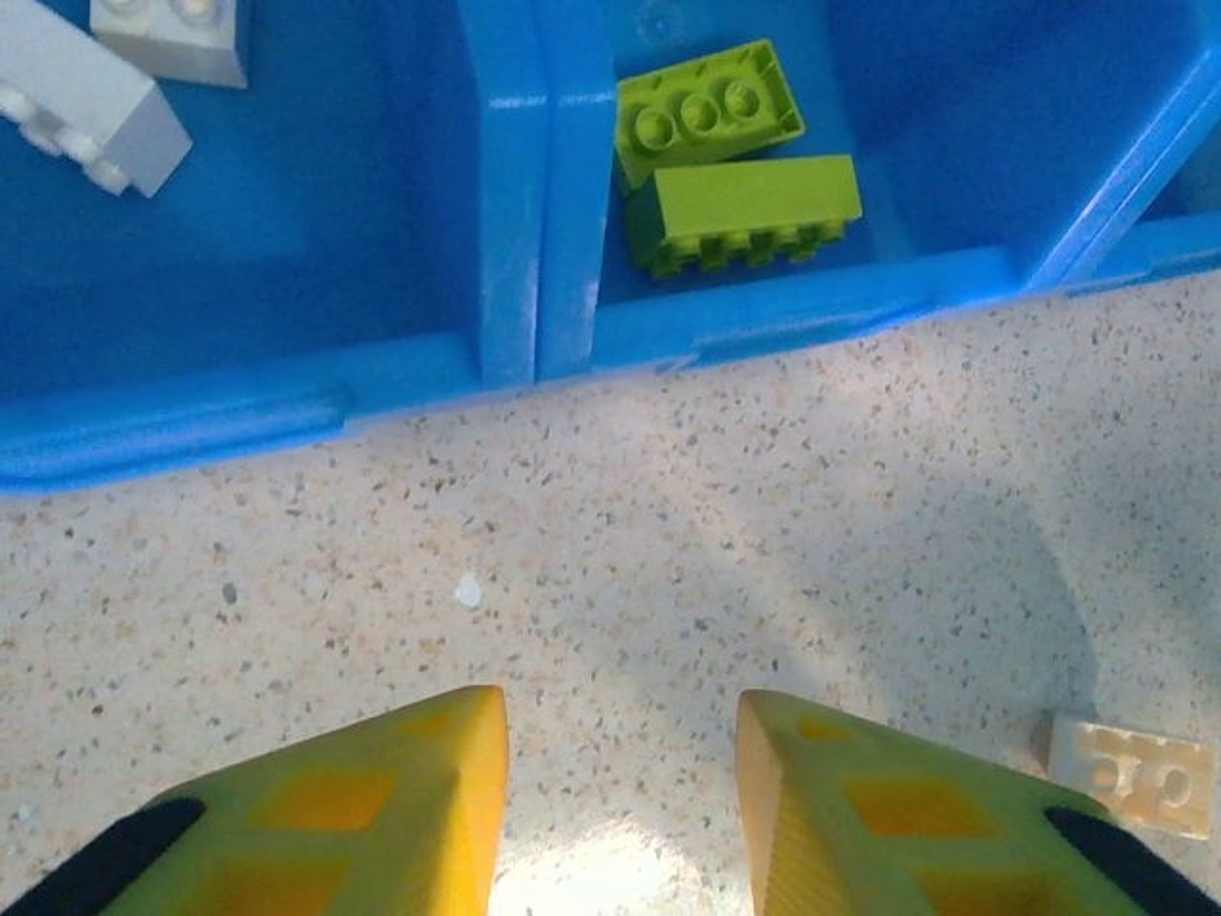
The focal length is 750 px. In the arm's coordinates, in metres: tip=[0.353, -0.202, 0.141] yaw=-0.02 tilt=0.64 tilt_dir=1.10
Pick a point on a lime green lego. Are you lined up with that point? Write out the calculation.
Lime green lego: at (752, 210)
Where the gripper would land if lowered straight down: (484, 616)
Gap right in the image ≈ 0.067 m
Gap up in the image ≈ 0.114 m
Image right, in the arm's axes = (cos(yaw), sin(yaw)) = (cos(-0.02), sin(-0.02)) = (1.000, -0.020)
Image up, in the arm's axes = (-sin(yaw), cos(yaw)) = (0.020, 1.000)
Move = gap right * image right + gap up * image up = 0.067 * (1.000, -0.020) + 0.114 * (0.020, 1.000) = (0.069, 0.113) m
New position = tip + move = (0.353, -0.202) + (0.069, 0.113) = (0.422, -0.089) m
Distance to move = sqrt(0.069^2 + 0.113^2) = 0.132 m
Lined up (within 0.02 m)? 0.132 >= 0.02, so no
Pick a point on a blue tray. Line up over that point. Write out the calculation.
Blue tray: at (332, 266)
Where the gripper would land if lowered straight down: (484, 616)
Gap right in the image ≈ -0.046 m
Gap up in the image ≈ 0.098 m
Image right, in the arm's axes = (cos(yaw), sin(yaw)) = (cos(-0.02), sin(-0.02)) = (1.000, -0.020)
Image up, in the arm's axes = (-sin(yaw), cos(yaw)) = (0.020, 1.000)
Move = gap right * image right + gap up * image up = -0.046 * (1.000, -0.020) + 0.098 * (0.020, 1.000) = (-0.044, 0.099) m
New position = tip + move = (0.353, -0.202) + (-0.044, 0.099) = (0.309, -0.103) m
Distance to move = sqrt((-0.044)^2 + 0.099^2) = 0.108 m
Lined up before moving (within 0.02 m)? 0.108 >= 0.02, so no
